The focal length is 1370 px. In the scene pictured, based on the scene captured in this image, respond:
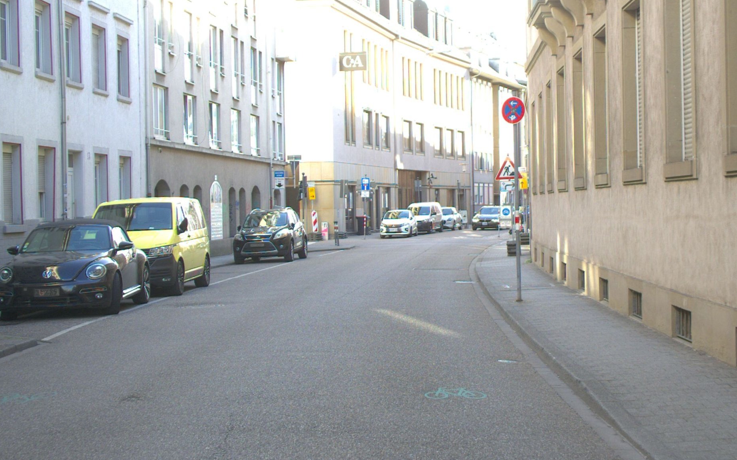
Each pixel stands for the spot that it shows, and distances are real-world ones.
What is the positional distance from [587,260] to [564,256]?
5188 mm

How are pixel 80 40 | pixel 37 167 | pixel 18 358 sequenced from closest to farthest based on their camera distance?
1. pixel 18 358
2. pixel 37 167
3. pixel 80 40

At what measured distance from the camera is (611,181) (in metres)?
19.7

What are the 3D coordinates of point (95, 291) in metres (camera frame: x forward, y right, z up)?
(20.33, -4.05, -0.91)

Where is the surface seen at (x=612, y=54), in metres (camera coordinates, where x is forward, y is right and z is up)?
(20.12, 3.59, 2.56)

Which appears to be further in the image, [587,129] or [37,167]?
[37,167]

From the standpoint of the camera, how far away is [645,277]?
666 inches

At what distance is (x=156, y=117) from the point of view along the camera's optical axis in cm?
3763

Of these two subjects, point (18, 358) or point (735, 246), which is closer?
point (735, 246)

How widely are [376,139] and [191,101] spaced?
36.2 m

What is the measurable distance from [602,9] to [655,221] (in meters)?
5.01

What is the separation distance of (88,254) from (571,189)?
9.48 meters

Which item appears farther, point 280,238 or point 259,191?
point 259,191

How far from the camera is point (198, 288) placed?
27256 millimetres

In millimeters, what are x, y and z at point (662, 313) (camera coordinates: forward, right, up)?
(15693, 3379, -955)

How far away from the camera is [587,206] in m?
23.3

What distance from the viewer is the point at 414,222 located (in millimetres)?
72318

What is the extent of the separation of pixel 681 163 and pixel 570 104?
37.0 ft

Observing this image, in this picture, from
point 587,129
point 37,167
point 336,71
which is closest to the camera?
point 587,129

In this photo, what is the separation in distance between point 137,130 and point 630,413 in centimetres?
2725

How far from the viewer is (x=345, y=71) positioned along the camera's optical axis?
70885mm

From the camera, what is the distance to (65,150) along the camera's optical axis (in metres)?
29.9

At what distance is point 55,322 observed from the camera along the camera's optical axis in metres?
19.4
